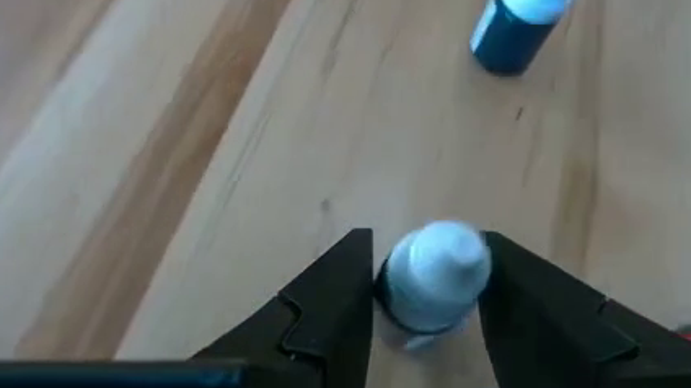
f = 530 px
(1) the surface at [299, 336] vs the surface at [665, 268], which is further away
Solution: The surface at [665, 268].
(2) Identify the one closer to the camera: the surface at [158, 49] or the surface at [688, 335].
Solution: The surface at [688, 335].
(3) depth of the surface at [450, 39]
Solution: 16.0 centimetres.
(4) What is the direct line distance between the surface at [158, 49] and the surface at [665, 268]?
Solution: 15.2 centimetres.
